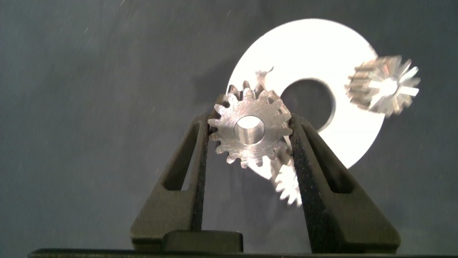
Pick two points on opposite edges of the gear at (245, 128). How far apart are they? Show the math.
Real size ≈ 4.0 cm
Edge pixels: (219, 153), (279, 97)
Size in pixels = √((279 − 219)² + (153 − 97)²) = 82 px
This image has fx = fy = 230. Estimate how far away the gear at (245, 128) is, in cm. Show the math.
Depth = focal length × real size / size in pixels = 230 × 4.0 / 82 = 11.2 cm
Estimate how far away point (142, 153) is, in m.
0.205
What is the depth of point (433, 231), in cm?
23.6
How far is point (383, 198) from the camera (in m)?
0.225
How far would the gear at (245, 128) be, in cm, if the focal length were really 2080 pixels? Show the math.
Depth = focal length × real size / size in pixels = 2080 × 4.0 / 82 = 101.5 cm
